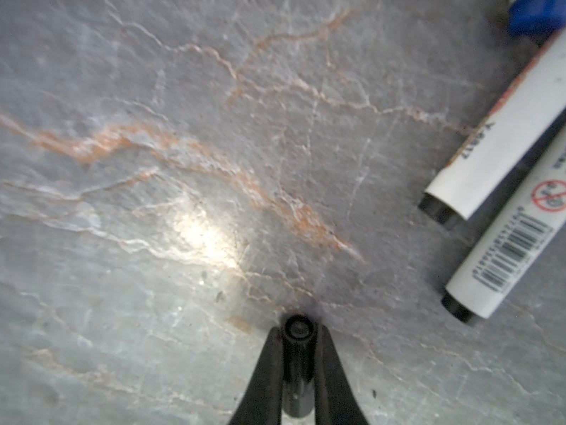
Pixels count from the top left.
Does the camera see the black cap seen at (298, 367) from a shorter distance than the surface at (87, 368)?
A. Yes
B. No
A. Yes
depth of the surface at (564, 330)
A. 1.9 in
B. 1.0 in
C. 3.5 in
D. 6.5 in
C. 3.5 in
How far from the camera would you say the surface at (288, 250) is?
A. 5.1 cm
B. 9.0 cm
B. 9.0 cm
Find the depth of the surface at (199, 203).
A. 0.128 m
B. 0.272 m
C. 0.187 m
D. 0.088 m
D. 0.088 m
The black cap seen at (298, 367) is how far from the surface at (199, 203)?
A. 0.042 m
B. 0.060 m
B. 0.060 m
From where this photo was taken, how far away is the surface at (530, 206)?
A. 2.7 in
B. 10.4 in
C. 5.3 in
A. 2.7 in
